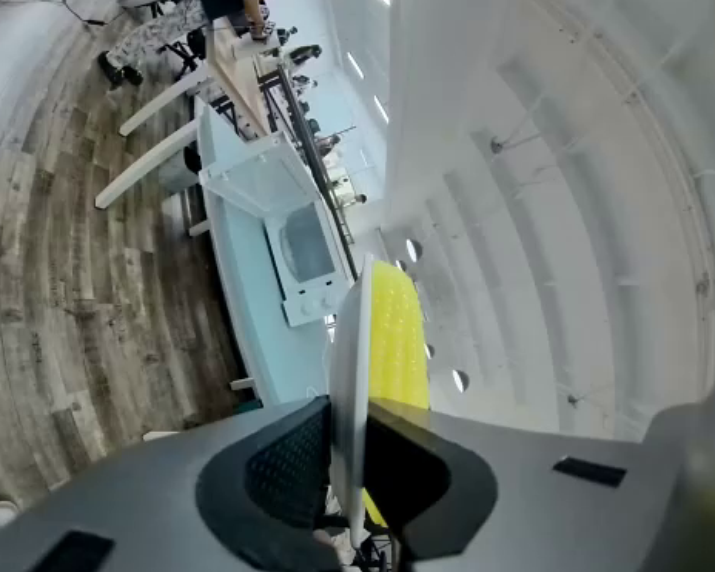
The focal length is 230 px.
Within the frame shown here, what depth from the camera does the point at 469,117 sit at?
3.159 metres

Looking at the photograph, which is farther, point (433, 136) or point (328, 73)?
point (328, 73)

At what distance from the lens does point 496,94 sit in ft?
8.081

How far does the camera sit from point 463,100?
2748 mm

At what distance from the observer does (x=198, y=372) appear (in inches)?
43.71

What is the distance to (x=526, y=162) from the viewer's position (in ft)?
8.969

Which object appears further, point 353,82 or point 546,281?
point 353,82

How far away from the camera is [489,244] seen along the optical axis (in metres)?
4.358

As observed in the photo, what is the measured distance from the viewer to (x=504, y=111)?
8.296ft

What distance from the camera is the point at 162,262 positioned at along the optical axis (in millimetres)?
1072

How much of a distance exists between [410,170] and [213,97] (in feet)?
11.957

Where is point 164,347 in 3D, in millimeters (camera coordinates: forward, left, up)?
(936, 971, -312)

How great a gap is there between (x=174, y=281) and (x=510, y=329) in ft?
17.517

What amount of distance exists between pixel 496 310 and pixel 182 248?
17.715ft

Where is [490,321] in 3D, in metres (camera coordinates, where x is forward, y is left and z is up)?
(4.935, -3.049, -0.799)

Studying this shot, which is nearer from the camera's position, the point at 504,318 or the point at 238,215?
the point at 238,215

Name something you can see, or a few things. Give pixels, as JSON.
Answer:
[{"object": "plate", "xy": [347, 387]}, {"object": "corn", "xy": [396, 336]}]

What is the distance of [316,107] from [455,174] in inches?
134.59
